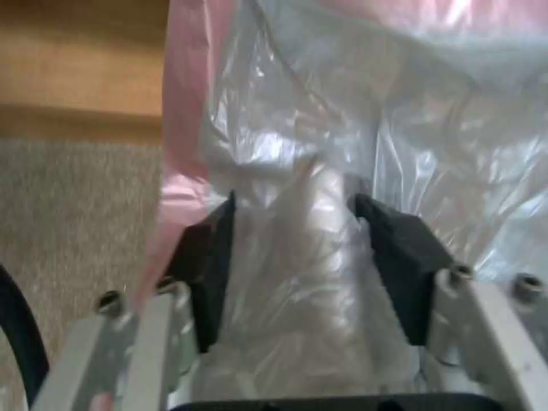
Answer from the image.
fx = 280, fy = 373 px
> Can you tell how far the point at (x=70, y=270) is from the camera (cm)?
32.6
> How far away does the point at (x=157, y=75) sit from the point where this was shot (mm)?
353
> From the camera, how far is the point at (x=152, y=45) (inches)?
14.3
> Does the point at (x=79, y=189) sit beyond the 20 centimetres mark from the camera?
Yes
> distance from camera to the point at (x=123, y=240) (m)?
0.350
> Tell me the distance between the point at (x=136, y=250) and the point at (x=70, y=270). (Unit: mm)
74
